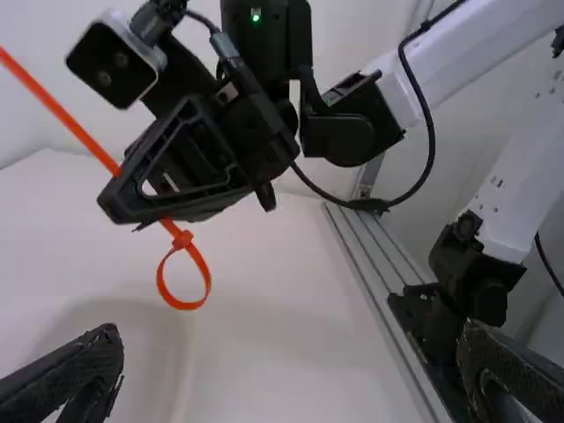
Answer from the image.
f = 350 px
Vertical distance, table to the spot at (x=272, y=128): 28 cm
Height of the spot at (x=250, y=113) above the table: 28 cm
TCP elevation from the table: 25 cm
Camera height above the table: 32 cm
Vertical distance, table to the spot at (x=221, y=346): 0 cm
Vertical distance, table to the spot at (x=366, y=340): 0 cm
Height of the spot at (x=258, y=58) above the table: 31 cm
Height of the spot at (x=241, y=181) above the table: 24 cm
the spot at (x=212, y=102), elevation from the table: 28 cm
